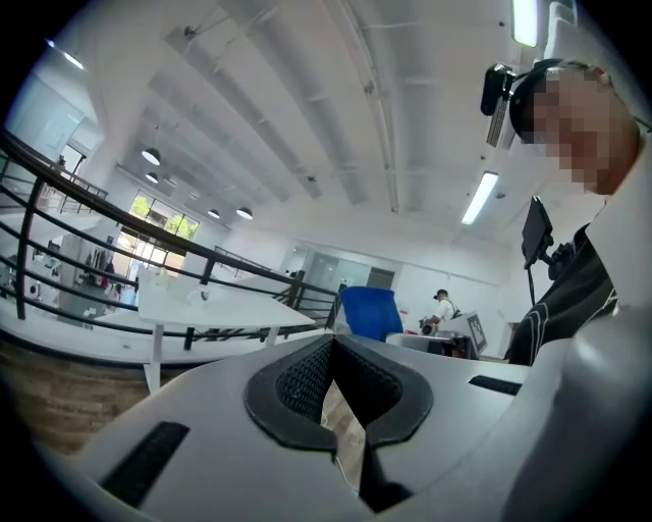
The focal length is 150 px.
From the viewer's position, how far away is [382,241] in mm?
4138

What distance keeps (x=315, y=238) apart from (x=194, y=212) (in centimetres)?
602.0

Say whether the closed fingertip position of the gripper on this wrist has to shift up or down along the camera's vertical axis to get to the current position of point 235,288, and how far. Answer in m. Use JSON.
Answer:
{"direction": "down", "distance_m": 0.225}

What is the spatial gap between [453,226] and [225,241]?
8887 millimetres

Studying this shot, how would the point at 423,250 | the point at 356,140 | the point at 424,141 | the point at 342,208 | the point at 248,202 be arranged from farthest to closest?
1. the point at 248,202
2. the point at 342,208
3. the point at 423,250
4. the point at 356,140
5. the point at 424,141

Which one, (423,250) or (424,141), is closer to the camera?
(424,141)

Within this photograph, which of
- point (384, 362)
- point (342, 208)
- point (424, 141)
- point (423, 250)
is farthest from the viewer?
point (342, 208)

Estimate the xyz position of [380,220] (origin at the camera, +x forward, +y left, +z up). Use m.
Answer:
(4.297, -1.448, 1.171)

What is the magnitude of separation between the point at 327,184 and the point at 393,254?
9.282 ft

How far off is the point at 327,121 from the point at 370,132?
0.865 metres

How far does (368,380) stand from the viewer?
0.071 meters

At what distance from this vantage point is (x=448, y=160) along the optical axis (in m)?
2.132

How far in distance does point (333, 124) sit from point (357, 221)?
2673 millimetres

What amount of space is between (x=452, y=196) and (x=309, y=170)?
378.0 centimetres

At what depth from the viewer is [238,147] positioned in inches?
135.45

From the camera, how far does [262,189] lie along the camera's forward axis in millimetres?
5227

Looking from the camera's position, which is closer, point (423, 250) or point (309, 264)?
point (423, 250)

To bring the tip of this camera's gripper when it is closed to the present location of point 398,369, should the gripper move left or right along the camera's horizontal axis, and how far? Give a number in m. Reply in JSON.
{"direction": "right", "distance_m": 0.024}

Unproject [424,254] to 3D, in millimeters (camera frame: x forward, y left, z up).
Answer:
(3641, -2422, 169)

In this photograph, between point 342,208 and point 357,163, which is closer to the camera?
point 357,163

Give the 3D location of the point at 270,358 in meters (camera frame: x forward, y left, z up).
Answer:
(0.070, 0.031, -0.051)

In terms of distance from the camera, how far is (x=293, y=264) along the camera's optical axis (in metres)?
5.740

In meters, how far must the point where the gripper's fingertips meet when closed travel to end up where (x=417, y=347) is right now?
0.103

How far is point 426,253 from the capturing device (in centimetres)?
362.9

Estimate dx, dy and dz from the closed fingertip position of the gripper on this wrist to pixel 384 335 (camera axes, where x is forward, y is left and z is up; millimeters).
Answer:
(50, -53, -32)

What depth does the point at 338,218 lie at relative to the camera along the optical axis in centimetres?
478.3

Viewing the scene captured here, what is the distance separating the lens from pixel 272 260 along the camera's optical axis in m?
5.461
